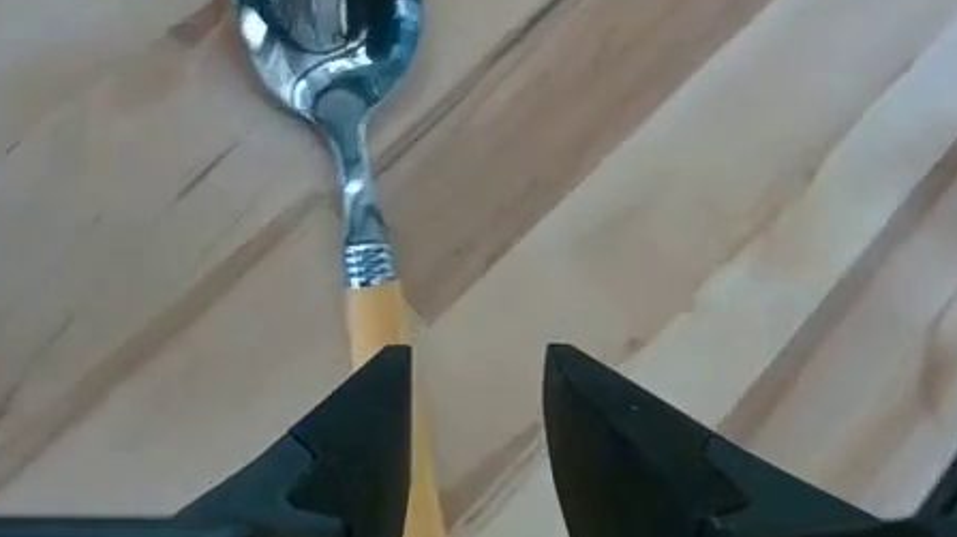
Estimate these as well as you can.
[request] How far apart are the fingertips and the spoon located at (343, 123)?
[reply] That's about 7.3 centimetres.
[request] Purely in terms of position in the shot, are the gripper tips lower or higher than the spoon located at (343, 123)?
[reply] In the shot, the gripper tips appear lower than the spoon located at (343, 123).
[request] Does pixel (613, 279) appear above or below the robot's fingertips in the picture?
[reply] Pixel (613, 279) appears above the robot's fingertips in the picture.
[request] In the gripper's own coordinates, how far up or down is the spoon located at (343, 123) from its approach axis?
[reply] It's 3.1 centimetres up.
